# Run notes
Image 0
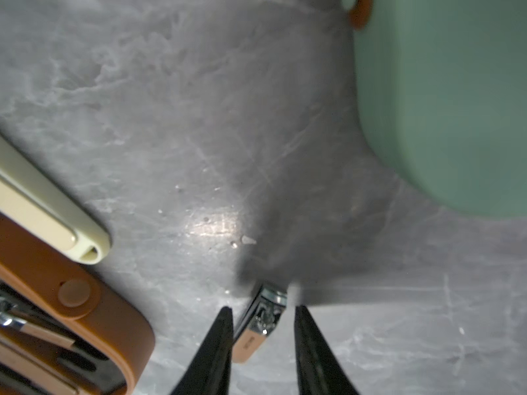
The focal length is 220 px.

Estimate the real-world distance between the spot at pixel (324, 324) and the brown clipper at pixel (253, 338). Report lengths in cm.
I'd say 3.6 cm.
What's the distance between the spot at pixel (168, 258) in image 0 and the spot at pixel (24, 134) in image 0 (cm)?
7.5 cm
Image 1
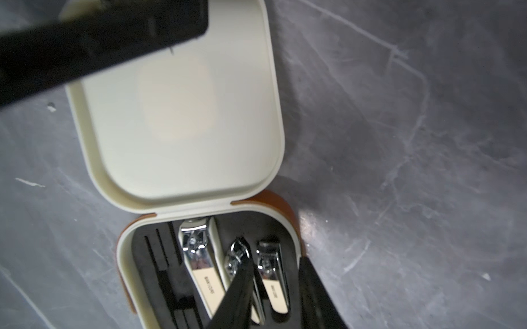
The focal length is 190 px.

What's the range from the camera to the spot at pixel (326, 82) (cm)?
Depth: 10.2 cm.
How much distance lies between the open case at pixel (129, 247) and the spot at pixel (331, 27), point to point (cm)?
My estimate is 16.1 cm.
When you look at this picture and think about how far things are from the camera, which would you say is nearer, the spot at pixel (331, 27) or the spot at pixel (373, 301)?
The spot at pixel (331, 27) is closer to the camera.
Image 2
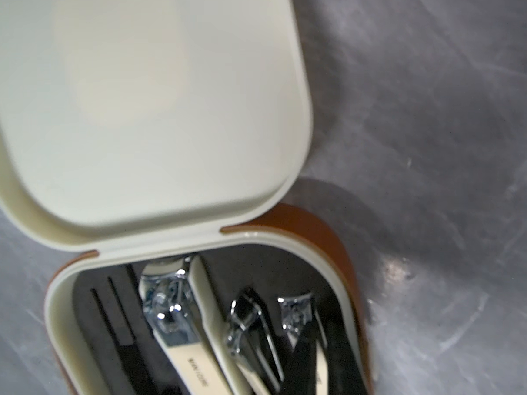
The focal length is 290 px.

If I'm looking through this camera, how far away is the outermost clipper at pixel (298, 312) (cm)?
That's 9.9 cm.
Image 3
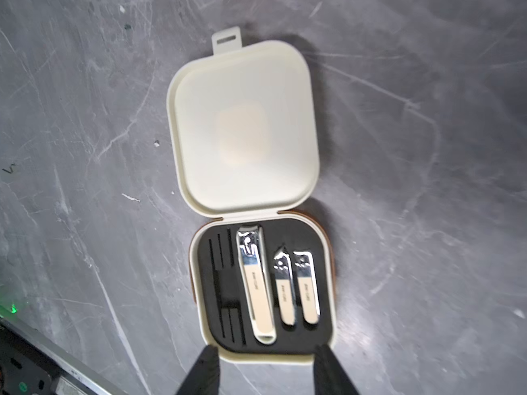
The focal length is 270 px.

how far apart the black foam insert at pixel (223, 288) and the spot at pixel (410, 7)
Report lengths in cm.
Around 22.3 cm.
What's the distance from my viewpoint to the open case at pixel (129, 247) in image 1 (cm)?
It's roughly 11.7 cm from the lens.
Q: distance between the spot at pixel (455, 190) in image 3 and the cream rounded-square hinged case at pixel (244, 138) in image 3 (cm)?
approx 14.8 cm
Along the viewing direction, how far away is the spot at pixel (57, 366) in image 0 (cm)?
I'd estimate 11.6 cm.
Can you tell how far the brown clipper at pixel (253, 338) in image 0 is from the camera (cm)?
It's about 11.1 cm away.
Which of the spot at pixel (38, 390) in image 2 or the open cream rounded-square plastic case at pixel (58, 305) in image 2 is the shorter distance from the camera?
The open cream rounded-square plastic case at pixel (58, 305) in image 2 is nearer.
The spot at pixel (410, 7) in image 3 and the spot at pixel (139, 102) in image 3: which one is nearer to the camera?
The spot at pixel (410, 7) in image 3 is nearer the lens.
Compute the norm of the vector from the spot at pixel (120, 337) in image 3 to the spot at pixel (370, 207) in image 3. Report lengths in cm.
Estimated: 25.0 cm.
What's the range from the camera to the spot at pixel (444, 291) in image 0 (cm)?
Approximately 9.9 cm.
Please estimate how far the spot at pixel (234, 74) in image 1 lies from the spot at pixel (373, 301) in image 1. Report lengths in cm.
Straight line: 16.7 cm.
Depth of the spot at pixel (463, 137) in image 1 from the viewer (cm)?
Roughly 10.6 cm.
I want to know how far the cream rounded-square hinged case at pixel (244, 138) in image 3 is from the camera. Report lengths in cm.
The camera is 20.8 cm from the cream rounded-square hinged case at pixel (244, 138) in image 3.
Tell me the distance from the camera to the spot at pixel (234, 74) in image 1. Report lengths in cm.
Estimated at 10.0 cm.
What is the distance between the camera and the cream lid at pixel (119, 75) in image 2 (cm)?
That's 9.3 cm.
